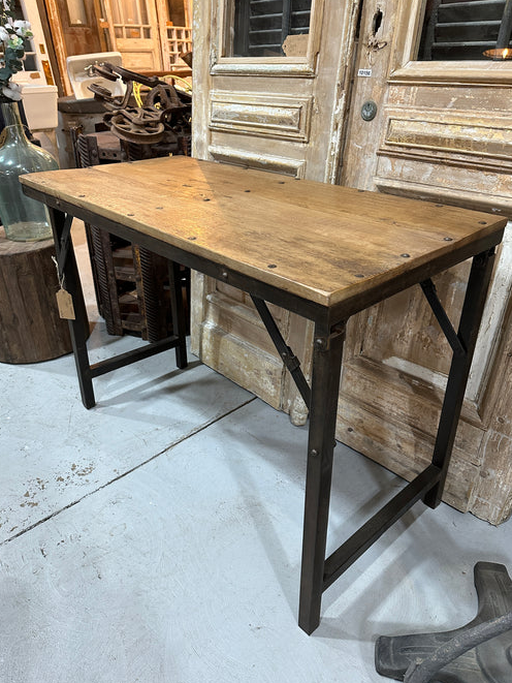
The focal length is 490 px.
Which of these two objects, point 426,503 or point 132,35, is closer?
point 426,503

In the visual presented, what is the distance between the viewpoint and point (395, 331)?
1.55 metres

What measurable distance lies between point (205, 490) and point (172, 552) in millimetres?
249

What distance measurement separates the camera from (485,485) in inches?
56.9

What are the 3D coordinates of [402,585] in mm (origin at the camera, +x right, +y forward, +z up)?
(384, 1291, -641)

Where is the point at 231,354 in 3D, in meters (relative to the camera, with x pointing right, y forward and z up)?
(-0.10, 2.10, -0.06)

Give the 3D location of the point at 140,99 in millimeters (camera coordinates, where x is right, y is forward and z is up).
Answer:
(-603, 2571, 1265)

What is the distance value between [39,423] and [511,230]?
171 centimetres

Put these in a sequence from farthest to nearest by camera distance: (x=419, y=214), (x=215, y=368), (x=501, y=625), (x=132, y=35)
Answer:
(x=132, y=35)
(x=215, y=368)
(x=419, y=214)
(x=501, y=625)

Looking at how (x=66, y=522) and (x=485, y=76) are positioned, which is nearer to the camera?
(x=485, y=76)

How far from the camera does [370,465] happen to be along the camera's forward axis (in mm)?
1709

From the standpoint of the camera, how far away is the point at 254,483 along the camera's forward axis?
5.32 ft

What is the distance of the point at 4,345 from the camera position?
7.28ft

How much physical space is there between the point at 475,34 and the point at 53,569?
1753mm

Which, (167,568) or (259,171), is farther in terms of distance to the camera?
(259,171)

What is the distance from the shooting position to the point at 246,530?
4.74ft

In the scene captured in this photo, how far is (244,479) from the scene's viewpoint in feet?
5.35

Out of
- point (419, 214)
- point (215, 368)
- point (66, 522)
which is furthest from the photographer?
point (215, 368)

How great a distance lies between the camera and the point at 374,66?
1367mm

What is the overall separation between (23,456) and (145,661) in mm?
892

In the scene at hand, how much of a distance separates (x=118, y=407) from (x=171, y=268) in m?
0.61

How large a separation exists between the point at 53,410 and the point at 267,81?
57.5 inches

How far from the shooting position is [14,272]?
2059mm
